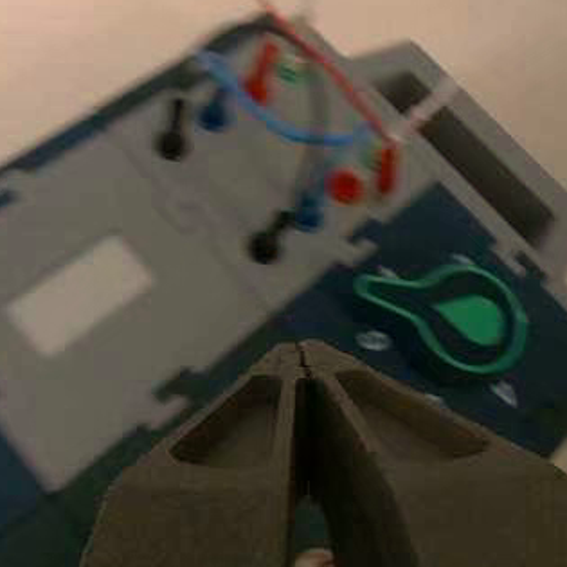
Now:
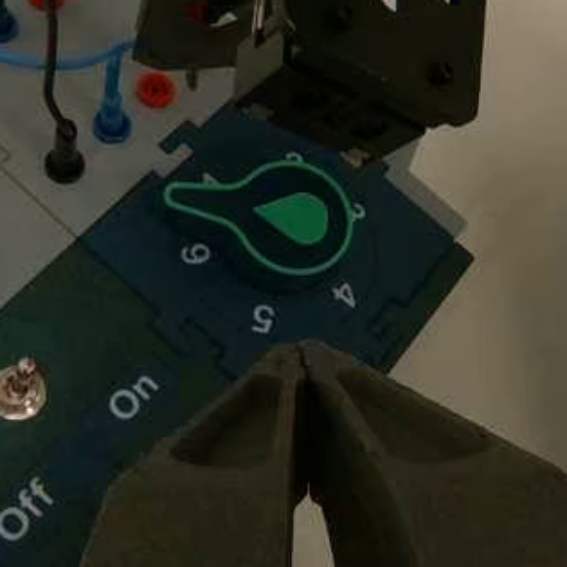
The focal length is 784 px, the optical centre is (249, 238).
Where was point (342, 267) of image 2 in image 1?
[508, 369]
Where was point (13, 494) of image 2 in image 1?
hidden
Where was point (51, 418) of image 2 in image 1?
hidden
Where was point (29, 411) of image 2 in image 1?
hidden
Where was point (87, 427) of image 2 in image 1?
hidden
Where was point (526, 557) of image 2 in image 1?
on the gripper
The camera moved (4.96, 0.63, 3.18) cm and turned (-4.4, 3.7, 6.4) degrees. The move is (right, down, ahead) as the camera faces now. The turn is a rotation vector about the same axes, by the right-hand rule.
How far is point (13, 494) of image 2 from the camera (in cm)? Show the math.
In image 1: hidden, so can't triangulate
Depth ≈ 23.2 cm
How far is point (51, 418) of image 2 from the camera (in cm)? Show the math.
In image 1: hidden, so can't triangulate
Depth ≈ 24.2 cm
